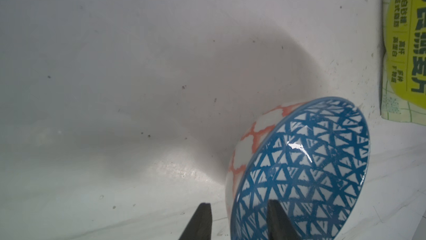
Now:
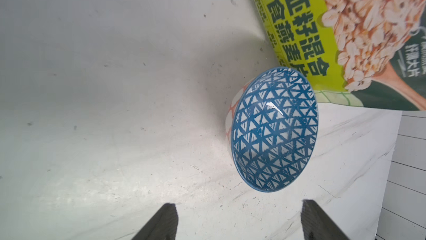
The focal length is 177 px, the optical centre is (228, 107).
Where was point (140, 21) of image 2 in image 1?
[291, 0]
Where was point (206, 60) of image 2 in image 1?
[329, 55]
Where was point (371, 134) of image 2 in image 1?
[425, 165]
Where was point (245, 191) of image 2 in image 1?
hidden
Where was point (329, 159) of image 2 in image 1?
[388, 183]
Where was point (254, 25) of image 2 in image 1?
[375, 28]
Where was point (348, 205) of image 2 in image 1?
[387, 232]
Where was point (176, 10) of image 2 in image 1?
out of view
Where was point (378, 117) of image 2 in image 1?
out of view
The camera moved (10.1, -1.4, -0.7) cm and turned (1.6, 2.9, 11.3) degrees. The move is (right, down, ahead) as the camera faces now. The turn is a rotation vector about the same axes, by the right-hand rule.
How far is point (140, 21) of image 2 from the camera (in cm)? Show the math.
Match in image 1: (291, 0)
Lens distortion: small, but non-square pixels can throw off triangulation
Depth ≈ 14.9 cm
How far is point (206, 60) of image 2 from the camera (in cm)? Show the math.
Match in image 1: (329, 55)
Lens distortion: small
Corrected for the turn = (329, 55) rotated by (-1.6, -2.9, -11.3) degrees = (306, 44)
Disparity in x = 306 − 206 = 100 px
Pixels from centre = 306 − 228 = 78 px
Depth = (focal length × move right − pixels from centre × move ahead) / disparity = (177 × 10.1 − 78 × (-0.7)) / 100 = (1787.7 − (-54.6)) / 100 = 1842.3 / 100 = 18.4 cm
